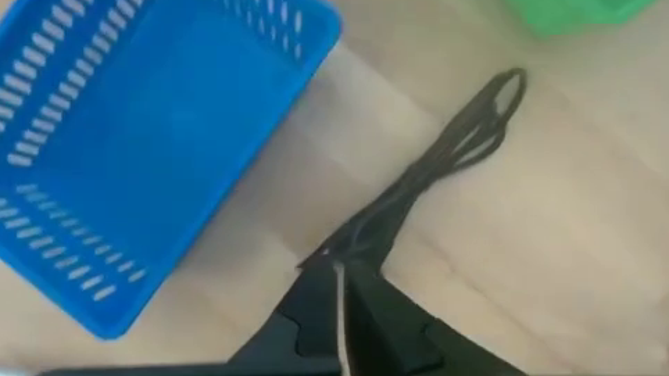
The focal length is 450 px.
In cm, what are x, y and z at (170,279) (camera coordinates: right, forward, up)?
(-8.4, 22.3, -4.7)

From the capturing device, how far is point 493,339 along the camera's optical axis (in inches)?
8.56

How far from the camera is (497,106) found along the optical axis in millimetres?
221

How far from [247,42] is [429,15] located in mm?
89

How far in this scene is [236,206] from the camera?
223 millimetres

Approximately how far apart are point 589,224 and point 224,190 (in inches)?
6.65

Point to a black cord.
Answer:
[444,158]

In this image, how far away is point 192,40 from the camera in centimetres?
22.4

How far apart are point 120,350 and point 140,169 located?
9.4 cm

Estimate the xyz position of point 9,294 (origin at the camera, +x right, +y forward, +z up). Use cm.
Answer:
(-17.3, 22.4, -5.7)

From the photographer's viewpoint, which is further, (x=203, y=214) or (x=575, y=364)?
(x=575, y=364)

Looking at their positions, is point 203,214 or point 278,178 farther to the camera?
point 278,178

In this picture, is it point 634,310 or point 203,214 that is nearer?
point 203,214

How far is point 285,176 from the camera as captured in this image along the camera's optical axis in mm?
223

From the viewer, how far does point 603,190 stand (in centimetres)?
21.8

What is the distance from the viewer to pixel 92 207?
0.727 feet

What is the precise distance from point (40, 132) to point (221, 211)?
0.095 meters

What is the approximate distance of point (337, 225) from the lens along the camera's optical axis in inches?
8.70
